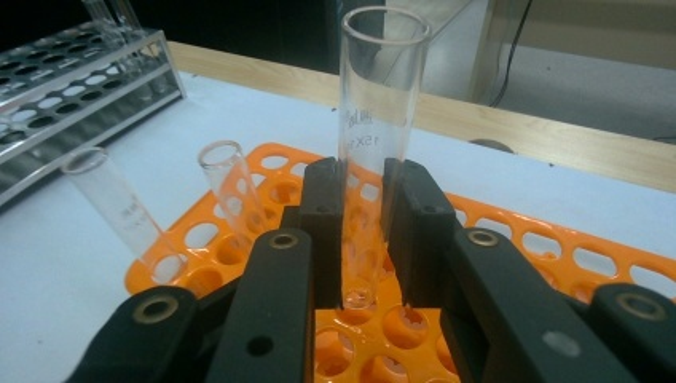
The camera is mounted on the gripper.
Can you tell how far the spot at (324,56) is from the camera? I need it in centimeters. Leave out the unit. 153.8
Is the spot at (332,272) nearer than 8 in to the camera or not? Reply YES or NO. YES.
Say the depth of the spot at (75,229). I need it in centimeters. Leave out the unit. 25.5
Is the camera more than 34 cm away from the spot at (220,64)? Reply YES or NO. YES.
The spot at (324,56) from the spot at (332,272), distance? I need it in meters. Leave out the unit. 1.582
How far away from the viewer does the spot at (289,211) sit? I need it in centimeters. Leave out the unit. 9.8
